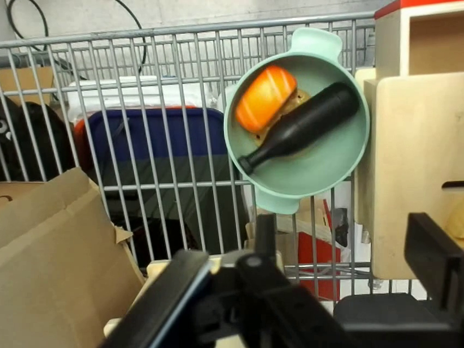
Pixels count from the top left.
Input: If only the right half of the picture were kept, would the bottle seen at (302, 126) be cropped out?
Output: No.
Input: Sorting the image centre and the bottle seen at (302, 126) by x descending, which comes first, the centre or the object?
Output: The object.
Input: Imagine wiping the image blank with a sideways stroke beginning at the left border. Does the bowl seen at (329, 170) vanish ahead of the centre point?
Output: No.
